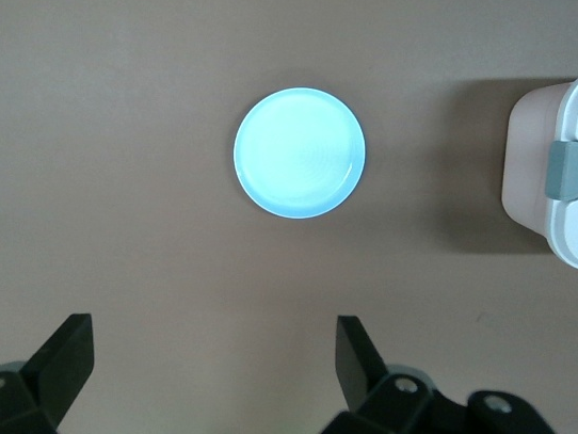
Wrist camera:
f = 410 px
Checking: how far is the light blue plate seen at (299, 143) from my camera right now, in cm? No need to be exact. Its depth is about 60 centimeters.
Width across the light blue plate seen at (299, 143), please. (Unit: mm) Somewhere near 187 millimeters.
